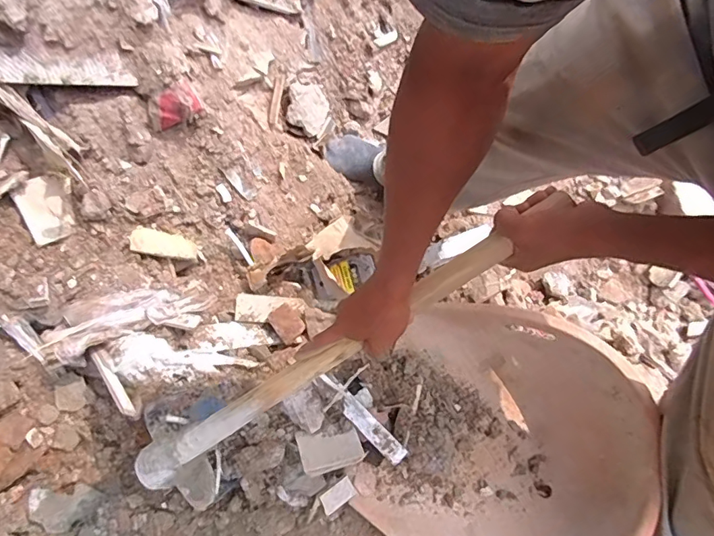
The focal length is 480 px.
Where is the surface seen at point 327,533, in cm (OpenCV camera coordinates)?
(-5.0, 43.4, 78.4)

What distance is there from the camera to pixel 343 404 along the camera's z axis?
0.804 m

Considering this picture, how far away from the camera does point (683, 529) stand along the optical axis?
2.217ft

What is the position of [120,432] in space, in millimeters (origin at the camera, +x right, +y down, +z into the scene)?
(-402, 279, 788)

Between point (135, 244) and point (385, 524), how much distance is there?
0.632 m

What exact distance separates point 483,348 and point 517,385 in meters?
0.090

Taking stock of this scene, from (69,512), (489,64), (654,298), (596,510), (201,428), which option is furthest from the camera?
(654,298)

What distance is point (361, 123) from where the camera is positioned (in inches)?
42.32

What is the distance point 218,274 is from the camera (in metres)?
0.899

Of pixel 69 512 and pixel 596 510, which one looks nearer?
pixel 69 512

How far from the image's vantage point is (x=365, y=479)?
0.821 m

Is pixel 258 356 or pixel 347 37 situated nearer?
pixel 258 356

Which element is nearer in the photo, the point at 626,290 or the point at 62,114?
the point at 62,114

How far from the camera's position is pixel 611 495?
0.798 m

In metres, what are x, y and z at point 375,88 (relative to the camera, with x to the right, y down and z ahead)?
(0.039, -0.400, 1.079)

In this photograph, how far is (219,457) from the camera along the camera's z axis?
0.725 metres

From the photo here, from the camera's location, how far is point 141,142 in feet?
2.637

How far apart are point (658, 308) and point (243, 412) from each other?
0.901 meters

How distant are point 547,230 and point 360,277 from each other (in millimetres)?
472

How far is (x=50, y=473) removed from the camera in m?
0.745

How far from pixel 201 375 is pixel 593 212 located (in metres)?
0.604

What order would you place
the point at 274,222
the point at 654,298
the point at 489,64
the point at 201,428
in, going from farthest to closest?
the point at 654,298, the point at 274,222, the point at 201,428, the point at 489,64

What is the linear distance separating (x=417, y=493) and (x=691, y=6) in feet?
2.460
